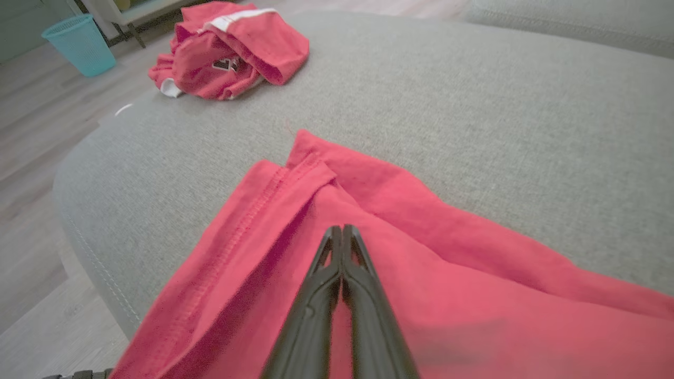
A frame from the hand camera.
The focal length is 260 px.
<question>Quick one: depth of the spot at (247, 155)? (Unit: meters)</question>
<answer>0.211</answer>
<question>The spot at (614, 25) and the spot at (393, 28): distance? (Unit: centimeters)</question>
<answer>33.5</answer>
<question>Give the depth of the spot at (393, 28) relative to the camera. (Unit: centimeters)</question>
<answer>31.7</answer>
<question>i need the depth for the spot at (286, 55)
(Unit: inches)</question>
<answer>10.3</answer>
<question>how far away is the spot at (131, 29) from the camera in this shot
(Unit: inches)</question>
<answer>57.1</answer>
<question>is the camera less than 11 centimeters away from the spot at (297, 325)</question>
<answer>Yes</answer>
